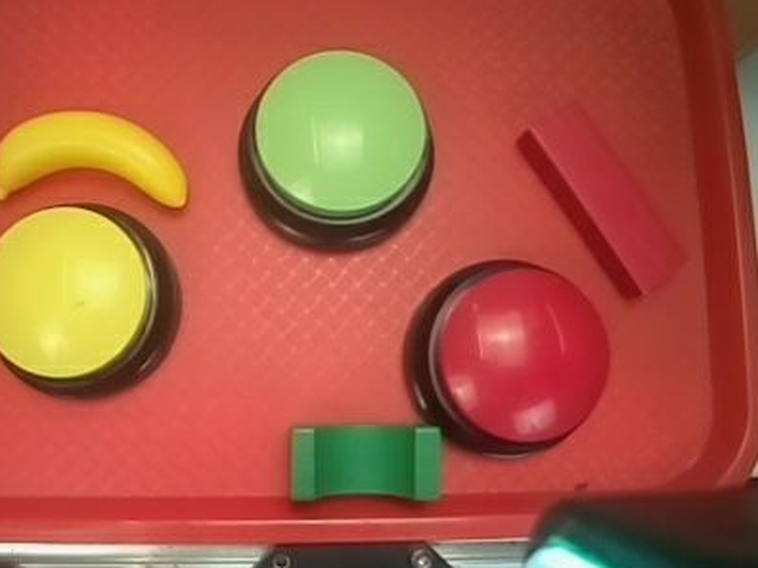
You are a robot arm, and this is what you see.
Question: In a mirror-image copy of this picture, where would the red button located at column 517, row 356 be relative to the green block located at column 364, row 461: left or right?
Answer: Left.

Question: Turned upside down by a half turn, would the image show the red button located at column 517, row 356 in its right half?
Answer: No.

